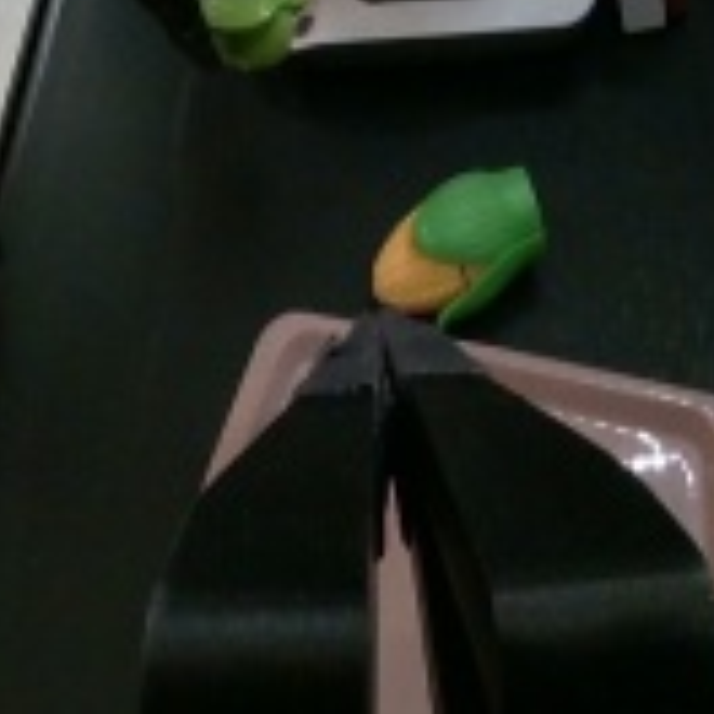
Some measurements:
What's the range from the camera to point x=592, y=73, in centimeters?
41.6 cm

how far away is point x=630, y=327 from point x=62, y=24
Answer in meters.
0.353 m

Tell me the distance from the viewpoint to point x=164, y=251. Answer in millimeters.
410 mm

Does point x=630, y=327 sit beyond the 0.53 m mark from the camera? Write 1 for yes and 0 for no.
0

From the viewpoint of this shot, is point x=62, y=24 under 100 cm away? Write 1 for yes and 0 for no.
1

